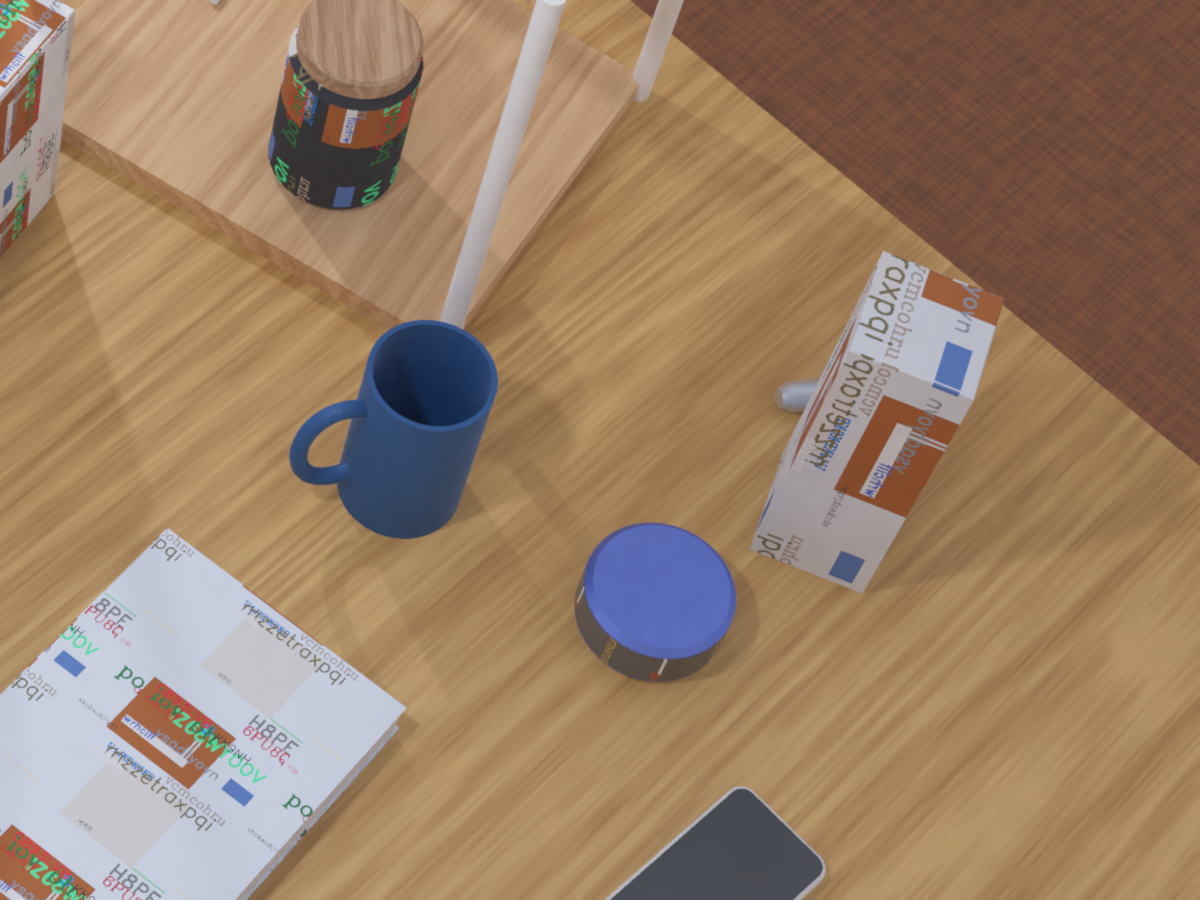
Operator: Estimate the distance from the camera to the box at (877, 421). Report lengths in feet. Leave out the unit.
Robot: 5.4
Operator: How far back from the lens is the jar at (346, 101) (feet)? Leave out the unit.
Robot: 5.7
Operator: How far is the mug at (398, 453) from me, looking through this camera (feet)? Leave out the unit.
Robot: 5.4
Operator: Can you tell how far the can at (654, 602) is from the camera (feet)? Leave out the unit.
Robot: 5.6
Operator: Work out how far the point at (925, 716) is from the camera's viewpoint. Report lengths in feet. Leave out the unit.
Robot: 5.7
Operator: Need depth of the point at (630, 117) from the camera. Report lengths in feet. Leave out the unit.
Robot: 6.3
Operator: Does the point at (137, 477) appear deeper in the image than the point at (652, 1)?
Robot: nope
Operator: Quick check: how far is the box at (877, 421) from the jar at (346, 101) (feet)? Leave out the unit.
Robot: 1.1
